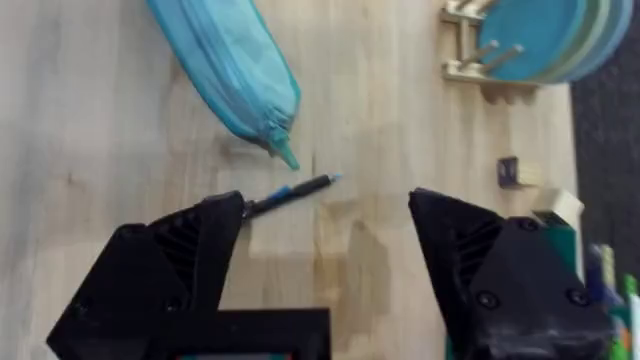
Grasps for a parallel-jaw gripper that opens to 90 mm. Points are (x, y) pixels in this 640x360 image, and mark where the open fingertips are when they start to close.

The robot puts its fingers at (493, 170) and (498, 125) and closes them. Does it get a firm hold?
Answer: No

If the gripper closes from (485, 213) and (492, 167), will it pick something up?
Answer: No

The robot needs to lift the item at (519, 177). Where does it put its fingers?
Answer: [[509, 148], [519, 198]]

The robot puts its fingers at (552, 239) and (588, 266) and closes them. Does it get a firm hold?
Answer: No

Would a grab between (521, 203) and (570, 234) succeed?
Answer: Yes

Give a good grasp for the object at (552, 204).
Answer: [[534, 227], [561, 186]]

